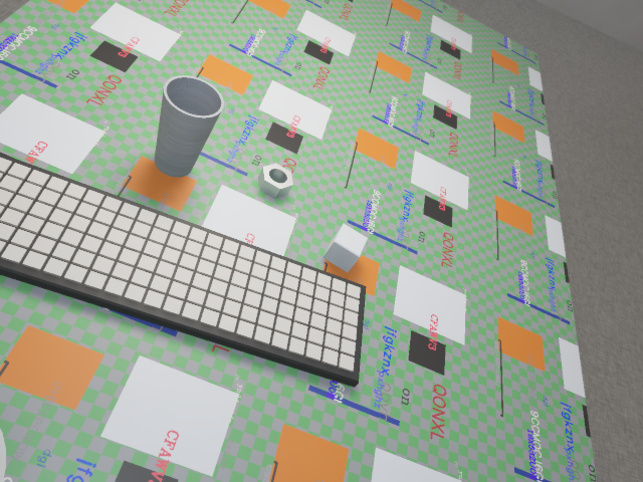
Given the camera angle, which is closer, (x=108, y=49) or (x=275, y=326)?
(x=275, y=326)

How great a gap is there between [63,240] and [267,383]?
24.4cm

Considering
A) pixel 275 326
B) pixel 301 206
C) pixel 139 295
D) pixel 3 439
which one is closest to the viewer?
pixel 3 439

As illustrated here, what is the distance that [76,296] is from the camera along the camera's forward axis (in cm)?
54.2

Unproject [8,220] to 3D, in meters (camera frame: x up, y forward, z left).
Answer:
(0.020, 0.548, 0.299)

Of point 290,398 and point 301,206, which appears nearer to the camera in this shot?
point 290,398

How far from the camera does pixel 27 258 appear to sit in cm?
53.3

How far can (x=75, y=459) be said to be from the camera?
46.6cm

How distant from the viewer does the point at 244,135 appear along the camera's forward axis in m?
0.782

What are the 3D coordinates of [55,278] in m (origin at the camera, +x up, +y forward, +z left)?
(-0.035, 0.536, 0.248)

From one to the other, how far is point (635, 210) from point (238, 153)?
2269mm

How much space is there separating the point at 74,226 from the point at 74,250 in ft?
0.094

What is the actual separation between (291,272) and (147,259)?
15.9 cm

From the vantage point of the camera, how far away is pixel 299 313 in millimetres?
621

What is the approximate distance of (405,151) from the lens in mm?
914

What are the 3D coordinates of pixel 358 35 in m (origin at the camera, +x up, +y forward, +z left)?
(0.386, 1.075, -0.069)

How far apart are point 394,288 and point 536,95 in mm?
732

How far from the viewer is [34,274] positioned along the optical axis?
0.530m

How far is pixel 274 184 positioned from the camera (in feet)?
2.359

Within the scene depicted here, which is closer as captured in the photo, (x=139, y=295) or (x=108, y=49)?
(x=139, y=295)

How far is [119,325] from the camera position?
0.548 meters

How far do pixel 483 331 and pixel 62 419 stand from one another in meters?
0.502

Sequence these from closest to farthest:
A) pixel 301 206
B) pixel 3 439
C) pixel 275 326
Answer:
pixel 3 439 → pixel 275 326 → pixel 301 206
